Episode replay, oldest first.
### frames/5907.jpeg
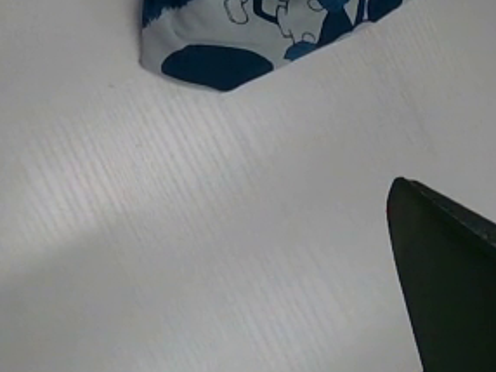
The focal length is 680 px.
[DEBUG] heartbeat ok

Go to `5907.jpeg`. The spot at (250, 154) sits 378 millimetres from the camera.
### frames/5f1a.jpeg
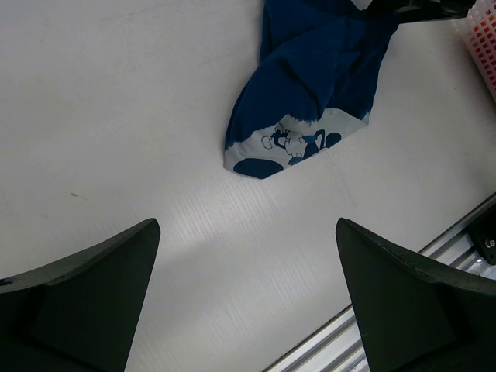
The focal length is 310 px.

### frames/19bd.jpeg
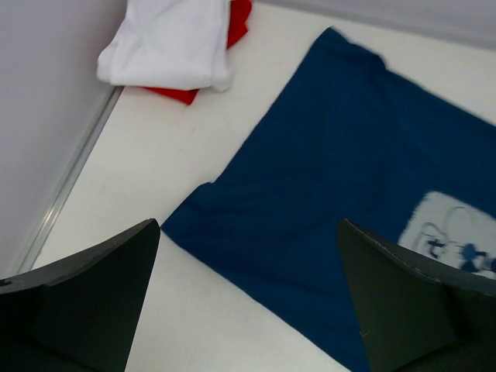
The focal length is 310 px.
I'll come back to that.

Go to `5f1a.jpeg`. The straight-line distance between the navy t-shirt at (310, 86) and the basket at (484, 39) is 374 millimetres.
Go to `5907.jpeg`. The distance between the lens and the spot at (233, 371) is 369 millimetres.
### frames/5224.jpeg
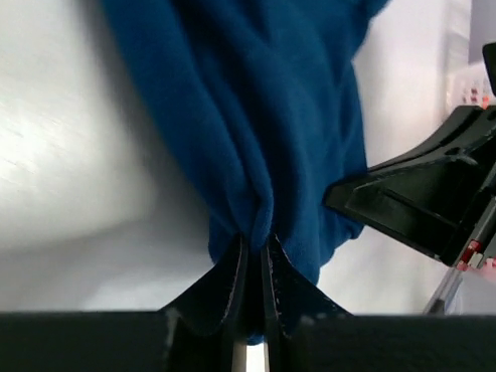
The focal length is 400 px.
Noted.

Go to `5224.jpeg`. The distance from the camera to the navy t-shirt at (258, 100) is 154 millimetres.
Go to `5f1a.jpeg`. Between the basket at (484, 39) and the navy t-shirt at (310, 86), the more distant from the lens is the basket.
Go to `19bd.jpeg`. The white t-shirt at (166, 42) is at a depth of 447 millimetres.
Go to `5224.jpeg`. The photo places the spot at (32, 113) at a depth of 115 millimetres.
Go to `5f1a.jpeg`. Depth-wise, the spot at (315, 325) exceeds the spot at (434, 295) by 301 millimetres.
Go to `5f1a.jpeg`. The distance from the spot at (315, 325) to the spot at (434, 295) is 334 millimetres.
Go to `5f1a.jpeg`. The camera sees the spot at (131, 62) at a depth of 352 millimetres.
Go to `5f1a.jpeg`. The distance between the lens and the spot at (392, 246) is 105 millimetres.
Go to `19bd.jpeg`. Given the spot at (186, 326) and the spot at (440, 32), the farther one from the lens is the spot at (440, 32).
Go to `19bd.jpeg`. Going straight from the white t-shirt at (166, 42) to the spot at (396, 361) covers 472 millimetres.
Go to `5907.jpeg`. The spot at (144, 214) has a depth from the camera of 355 millimetres.
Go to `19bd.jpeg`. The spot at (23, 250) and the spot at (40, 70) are 274 millimetres apart.
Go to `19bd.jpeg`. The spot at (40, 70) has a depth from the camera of 430 millimetres.
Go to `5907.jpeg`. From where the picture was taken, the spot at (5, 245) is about 330 millimetres away.
